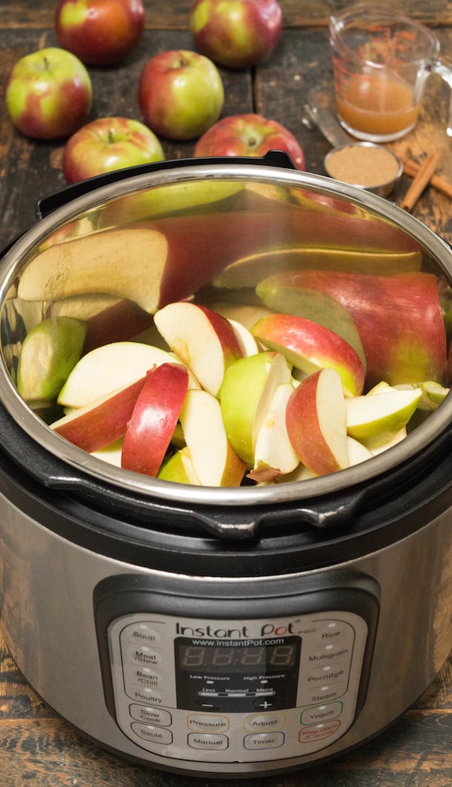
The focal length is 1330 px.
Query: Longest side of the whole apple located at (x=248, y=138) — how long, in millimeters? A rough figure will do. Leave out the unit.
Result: 69
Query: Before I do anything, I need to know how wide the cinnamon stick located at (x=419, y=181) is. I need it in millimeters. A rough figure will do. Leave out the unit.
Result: 11
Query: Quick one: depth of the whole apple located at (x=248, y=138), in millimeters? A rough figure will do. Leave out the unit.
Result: 968
